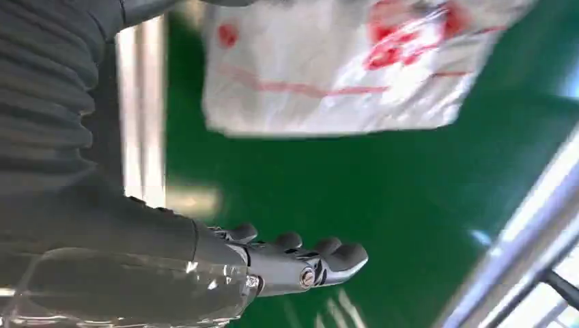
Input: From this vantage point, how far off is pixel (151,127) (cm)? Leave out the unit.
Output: 34.8
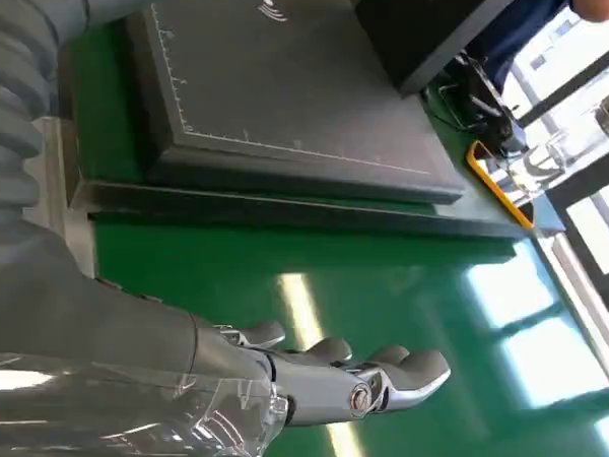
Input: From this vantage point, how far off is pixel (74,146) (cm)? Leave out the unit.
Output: 30.8
